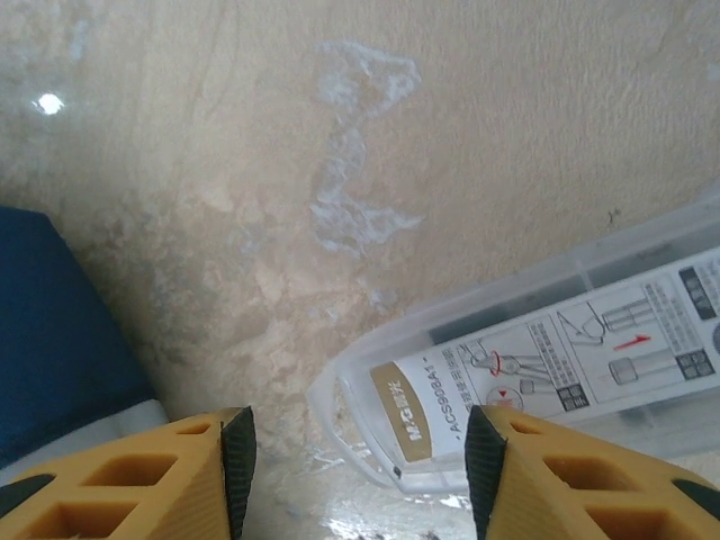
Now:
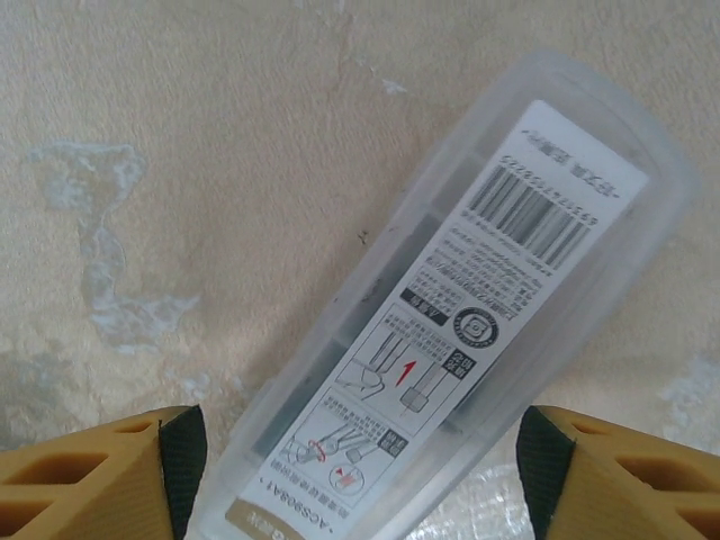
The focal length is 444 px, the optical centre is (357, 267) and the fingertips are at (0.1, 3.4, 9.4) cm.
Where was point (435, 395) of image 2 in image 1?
[648, 379]
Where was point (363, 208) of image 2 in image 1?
[626, 187]
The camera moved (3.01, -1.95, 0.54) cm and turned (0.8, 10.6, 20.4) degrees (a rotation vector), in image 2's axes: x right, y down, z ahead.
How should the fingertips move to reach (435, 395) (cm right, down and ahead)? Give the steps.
Match in image 1: (648, 379)
Lens distortion: small
Without the rotation = (648, 379) rotated by (-0.8, -10.6, -20.4) degrees = (563, 290)
Parallax in x = 563 - 435 = 128 px
Pixels from centre = 563 - 357 = 206 px
Depth = (focal length × move right - pixels from centre × move ahead) / parallax = (444 × 3.01 - 206 × 0.54) / 128 = (1336.44 - 111.24) / 128 = 1225.2 / 128 = 9.6 cm
Right of the camera = (x - centre x) × depth / focal length = (435 - 357) × 9.6 / 444 = 1.7 cm
Down from the camera = (y - centre y) × depth / focal length = (395 - 267) × 9.6 / 444 = 2.8 cm
Offset = (right, down, depth) - fingertips = (1.7, 2.8, 9.6) - (0.1, 3.4, 9.4) = (1.6, -0.6, 0.2) cm
Between the fingers? yes
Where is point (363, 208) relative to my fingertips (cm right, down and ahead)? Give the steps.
Match in image 1: (626, 187)
Lens distortion: small
Without the rotation = (626, 187) rotated by (-0.8, -10.6, -20.4) degrees = (486, 132)
Parallax in x = 486 - 363 = 123 px
Pixels from centre = 486 - 357 = 129 px
Depth = (focal length × move right - pixels from centre × move ahead) / parallax = (444 × 3.01 - 129 × 0.54) / 123 = (1336.44 - 69.66) / 123 = 1266.78 / 123 = 10.3 cm
Right of the camera = (x - centre x) × depth / focal length = (363 - 357) × 10.3 / 444 = 0.1 cm
Down from the camera = (y - centre y) × depth / focal length = (208 - 267) × 10.3 / 444 = -1.4 cm
Offset = (right, down, depth) - fingertips = (0.1, -1.4, 10.3) - (0.1, 3.4, 9.4) = (0.0, -4.8, 0.9) cm
Between the fingers? no
